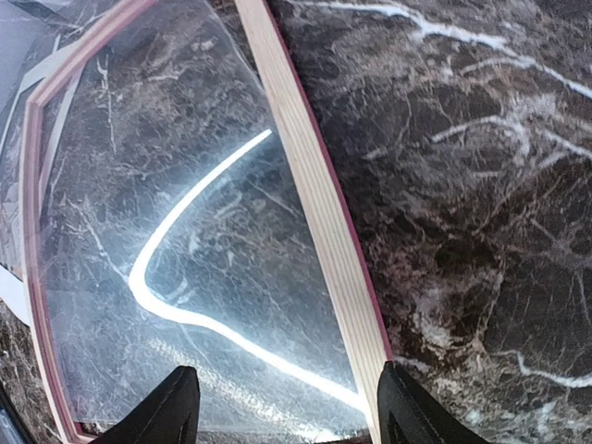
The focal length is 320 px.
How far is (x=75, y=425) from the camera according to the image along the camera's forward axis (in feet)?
0.749

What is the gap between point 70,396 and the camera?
24.2cm

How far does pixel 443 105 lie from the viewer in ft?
0.506

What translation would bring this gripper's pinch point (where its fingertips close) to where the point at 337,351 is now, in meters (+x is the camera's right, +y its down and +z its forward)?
(0.026, 0.016, 0.065)

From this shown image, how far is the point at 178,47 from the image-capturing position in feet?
0.804

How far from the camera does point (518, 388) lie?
0.386 ft

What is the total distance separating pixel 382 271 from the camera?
0.512 ft

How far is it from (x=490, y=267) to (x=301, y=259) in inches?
4.00

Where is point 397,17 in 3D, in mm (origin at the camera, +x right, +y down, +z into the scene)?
(73, -136, 171)

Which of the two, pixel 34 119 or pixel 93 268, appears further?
pixel 34 119

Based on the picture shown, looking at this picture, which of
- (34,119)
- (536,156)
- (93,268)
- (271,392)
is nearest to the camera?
(536,156)

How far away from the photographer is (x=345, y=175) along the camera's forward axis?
0.171 metres

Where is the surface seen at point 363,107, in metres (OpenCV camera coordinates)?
(0.044, -0.067, 0.172)

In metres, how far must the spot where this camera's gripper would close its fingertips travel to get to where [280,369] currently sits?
0.081

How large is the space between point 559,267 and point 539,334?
0.035 meters

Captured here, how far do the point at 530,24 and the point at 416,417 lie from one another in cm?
22.8

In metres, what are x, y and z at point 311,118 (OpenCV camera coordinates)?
(0.013, -0.057, 0.168)

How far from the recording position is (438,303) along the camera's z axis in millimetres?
143

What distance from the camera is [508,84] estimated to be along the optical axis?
14.0cm

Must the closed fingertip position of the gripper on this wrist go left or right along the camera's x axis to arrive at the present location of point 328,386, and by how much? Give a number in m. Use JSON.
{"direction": "right", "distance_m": 0.022}

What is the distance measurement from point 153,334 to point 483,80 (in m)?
0.274

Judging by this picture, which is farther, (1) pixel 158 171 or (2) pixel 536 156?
(1) pixel 158 171

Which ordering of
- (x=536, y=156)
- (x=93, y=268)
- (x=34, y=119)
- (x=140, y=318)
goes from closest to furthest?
(x=536, y=156), (x=140, y=318), (x=93, y=268), (x=34, y=119)

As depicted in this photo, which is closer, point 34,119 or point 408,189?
point 408,189

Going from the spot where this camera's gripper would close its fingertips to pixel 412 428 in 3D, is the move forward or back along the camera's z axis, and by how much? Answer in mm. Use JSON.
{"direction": "back", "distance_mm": 29}

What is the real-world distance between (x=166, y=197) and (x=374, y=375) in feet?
0.588

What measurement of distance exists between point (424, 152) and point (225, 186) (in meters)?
0.122
